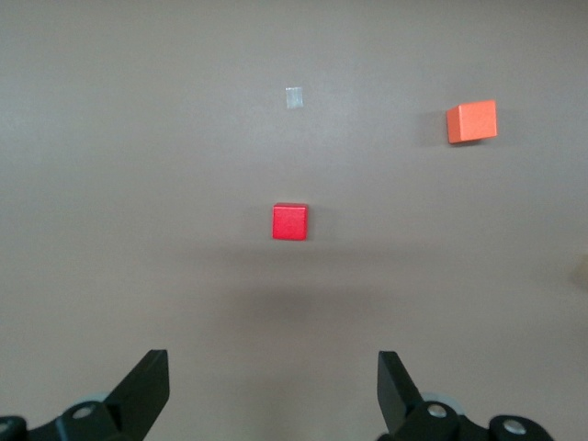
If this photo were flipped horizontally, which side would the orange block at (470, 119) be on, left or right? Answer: Left.
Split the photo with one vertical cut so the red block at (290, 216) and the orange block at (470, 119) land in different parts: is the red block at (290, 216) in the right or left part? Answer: Left.
